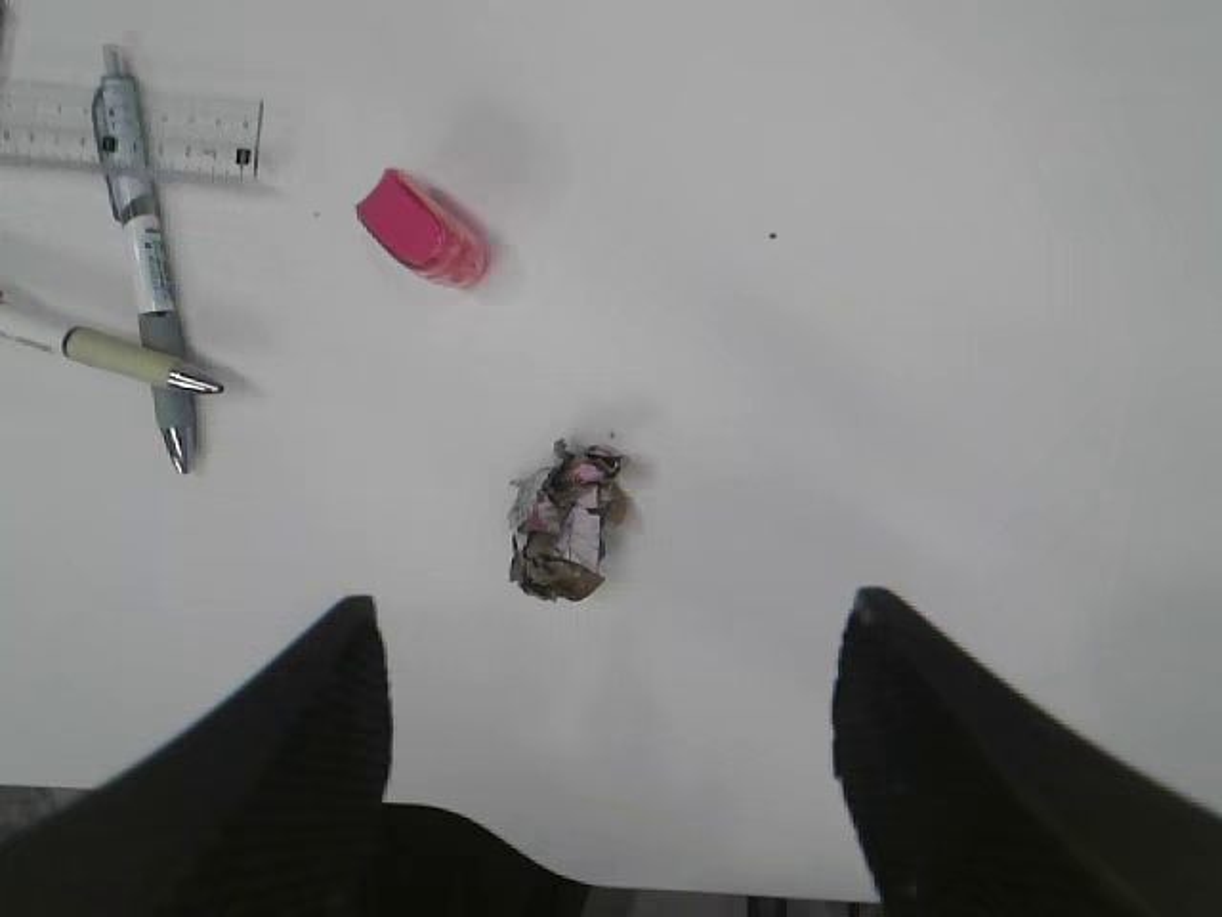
[request] Set the gripper width for the paper ball at 564,522: how wide is it?
[reply] I'd say 3.7 cm.
[request] How far do you reckon the sharpener at 424,228 is from the paper ball at 564,522?
[reply] Roughly 9.7 cm.
